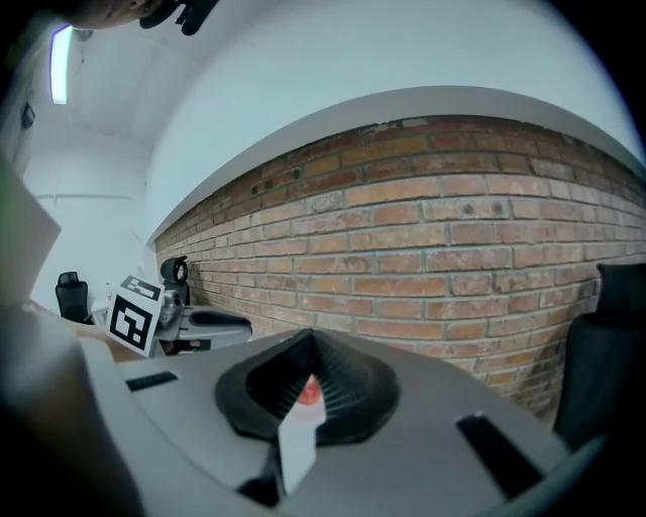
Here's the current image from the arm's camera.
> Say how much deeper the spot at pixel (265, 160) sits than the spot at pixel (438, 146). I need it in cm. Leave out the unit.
14.3
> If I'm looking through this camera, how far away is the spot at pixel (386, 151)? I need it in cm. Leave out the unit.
32.0
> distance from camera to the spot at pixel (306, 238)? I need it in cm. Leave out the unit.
43.6
